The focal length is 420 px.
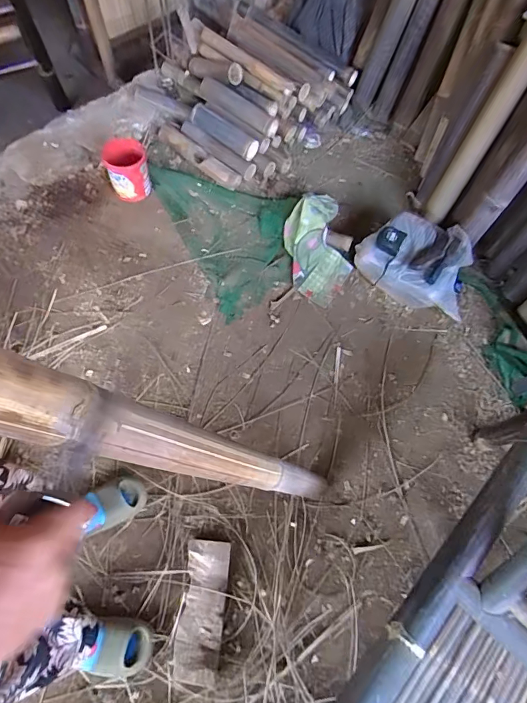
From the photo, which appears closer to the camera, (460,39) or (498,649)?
(498,649)

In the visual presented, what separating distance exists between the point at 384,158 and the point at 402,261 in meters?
0.659

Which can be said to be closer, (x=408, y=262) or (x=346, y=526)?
(x=346, y=526)

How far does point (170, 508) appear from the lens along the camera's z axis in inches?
43.15

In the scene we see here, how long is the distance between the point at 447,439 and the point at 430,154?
1088mm

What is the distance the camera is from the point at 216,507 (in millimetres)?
1095

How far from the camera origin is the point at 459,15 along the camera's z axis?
1.474 metres

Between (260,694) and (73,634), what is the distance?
1.415 feet

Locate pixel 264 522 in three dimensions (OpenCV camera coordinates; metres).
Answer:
(0.003, 0.445, 1.080)

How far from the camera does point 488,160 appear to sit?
55.16 inches

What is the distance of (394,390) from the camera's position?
126.8 cm

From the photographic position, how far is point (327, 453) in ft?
3.881

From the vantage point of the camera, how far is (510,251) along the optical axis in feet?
4.581

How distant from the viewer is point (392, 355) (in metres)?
1.320

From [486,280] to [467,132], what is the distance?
528 millimetres

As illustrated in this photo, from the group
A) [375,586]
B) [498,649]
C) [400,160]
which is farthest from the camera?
[400,160]

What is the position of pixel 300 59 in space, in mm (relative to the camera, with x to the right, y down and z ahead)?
(152, -1203, 1714)

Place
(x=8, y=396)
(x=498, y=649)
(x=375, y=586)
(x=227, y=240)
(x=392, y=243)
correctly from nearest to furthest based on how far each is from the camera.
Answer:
1. (x=8, y=396)
2. (x=498, y=649)
3. (x=375, y=586)
4. (x=392, y=243)
5. (x=227, y=240)

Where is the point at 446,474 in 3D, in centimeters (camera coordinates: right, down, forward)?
(51.5, 34.7, 116.8)

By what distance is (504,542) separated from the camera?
3.603 ft

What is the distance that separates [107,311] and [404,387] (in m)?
0.958

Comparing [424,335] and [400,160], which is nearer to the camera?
[424,335]

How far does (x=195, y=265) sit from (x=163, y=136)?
0.609 m
